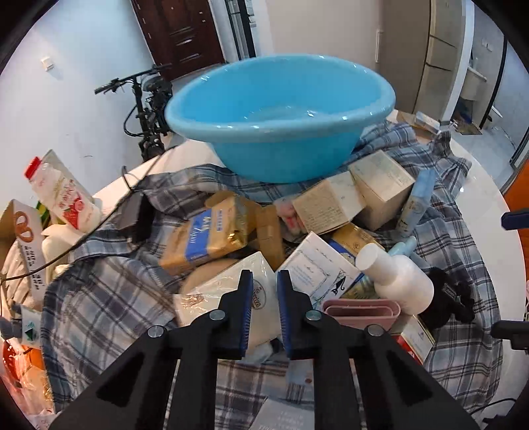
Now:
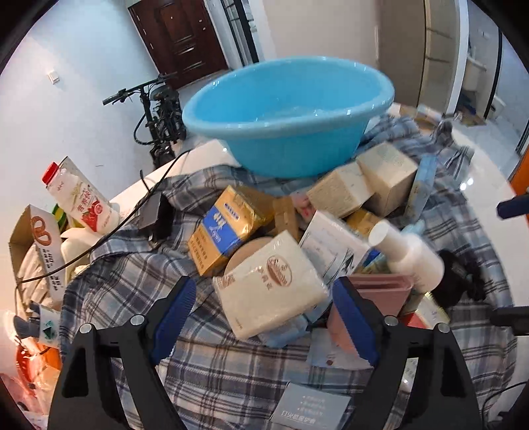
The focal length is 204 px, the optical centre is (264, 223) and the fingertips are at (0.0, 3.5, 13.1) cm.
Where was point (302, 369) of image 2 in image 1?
[280, 384]
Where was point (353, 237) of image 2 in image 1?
[346, 259]
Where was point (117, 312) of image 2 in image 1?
[95, 316]
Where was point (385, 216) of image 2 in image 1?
[375, 230]
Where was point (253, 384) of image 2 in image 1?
[231, 396]
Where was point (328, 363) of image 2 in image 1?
[306, 381]
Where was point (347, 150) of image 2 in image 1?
[341, 154]
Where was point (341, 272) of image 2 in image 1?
[330, 293]
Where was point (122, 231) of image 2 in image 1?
[102, 231]
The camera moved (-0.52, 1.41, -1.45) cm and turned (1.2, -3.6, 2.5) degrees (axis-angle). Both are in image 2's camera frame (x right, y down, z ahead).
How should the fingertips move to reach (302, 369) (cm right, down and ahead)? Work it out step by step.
Match in image 1: (280, 384)
Lens distortion: too large to triangulate
Depth ≈ 16.1 cm
Right of the camera ≈ 3.7 cm
Down from the camera ≈ 14.4 cm
Offset = (right, down, depth) - fingertips = (3.7, 14.4, 16.1) - (0.0, 3.5, 13.1) = (3.7, 10.9, 3.0) cm
Between the fingers? no
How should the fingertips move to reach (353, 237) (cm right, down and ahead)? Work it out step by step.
Match in image 1: (346, 259)
Lens distortion: small
With the camera's turn undone = (346, 259) rotated by (-1.2, 3.6, -2.5) degrees = (363, 260)
Disparity in y = 260 - 237 = 23 px
Pixels from centre = 260 - 223 = 37 px
Depth = (focal length × move down - pixels from centre × move ahead) / disparity = (204 × 1.41 - 37 × (-1.45)) / 23 = (287.64 - (-53.65)) / 23 = 341.29 / 23 = 14.8 cm
Right of the camera ≈ 7.0 cm
Down from the camera ≈ 1.1 cm
Offset = (right, down, depth) - fingertips = (7.0, 1.1, 14.8) - (0.0, 3.5, 13.1) = (7.0, -2.4, 1.7) cm
Between the fingers? no
